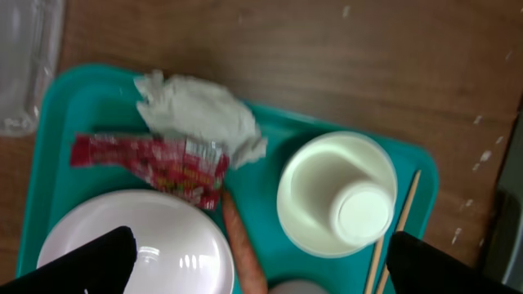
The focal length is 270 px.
**Question:** How far is the plate @ (184, 265) laterally from where the fingertips are? Answer in cm. No need to be exact. Positive means right.
**Answer:** -8

**Question:** how much do we shift the wrist sideways to center the fingers on the tray @ (93, 96)
Answer in cm. No need to be exact. Positive means right.
**Answer:** -16

**Question:** What lateral correction lines the TCP up with the red wrapper @ (181, 163)? Answer in cm. No need to be exact. Positive means right.
**Answer:** -7

**Question:** tcp to the plate @ (184, 265) along the approach axis, how far
Answer in cm. No need to be exact.
**Answer:** 13

**Question:** By how much should the gripper move forward to bring its tips level with the red wrapper @ (181, 163)? Answer in cm. No need to be exact.
**Answer:** 14

**Question:** Find the depth of the tray @ (93, 96). Answer in cm. No need to be exact.
**Answer:** 25

